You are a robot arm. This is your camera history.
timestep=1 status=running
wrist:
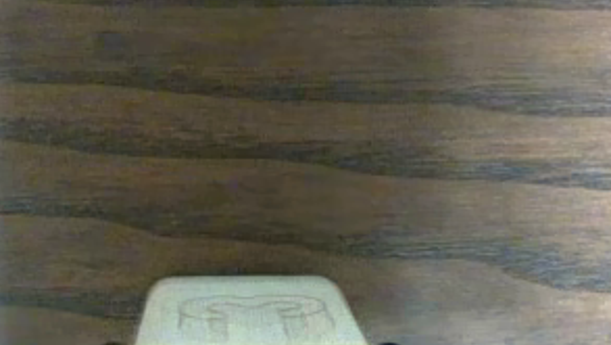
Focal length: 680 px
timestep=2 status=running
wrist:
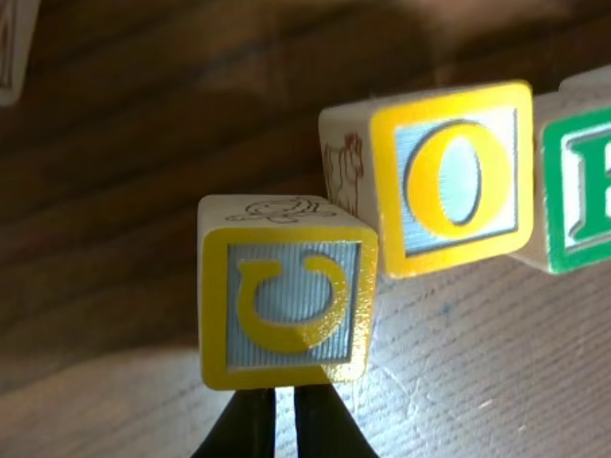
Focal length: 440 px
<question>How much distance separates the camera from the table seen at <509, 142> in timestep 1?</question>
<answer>about 114 mm</answer>
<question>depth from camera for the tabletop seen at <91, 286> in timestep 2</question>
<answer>about 94 mm</answer>
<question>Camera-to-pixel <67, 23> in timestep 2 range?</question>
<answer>about 81 mm</answer>
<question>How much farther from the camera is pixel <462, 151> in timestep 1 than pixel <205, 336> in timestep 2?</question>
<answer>40 mm</answer>
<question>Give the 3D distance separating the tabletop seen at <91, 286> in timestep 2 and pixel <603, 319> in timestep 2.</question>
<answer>about 143 mm</answer>
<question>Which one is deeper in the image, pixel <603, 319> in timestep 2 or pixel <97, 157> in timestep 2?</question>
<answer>pixel <603, 319> in timestep 2</answer>
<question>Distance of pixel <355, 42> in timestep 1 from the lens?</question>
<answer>about 108 mm</answer>
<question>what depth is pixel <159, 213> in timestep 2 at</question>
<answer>about 94 mm</answer>
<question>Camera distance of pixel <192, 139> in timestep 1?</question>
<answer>about 105 mm</answer>
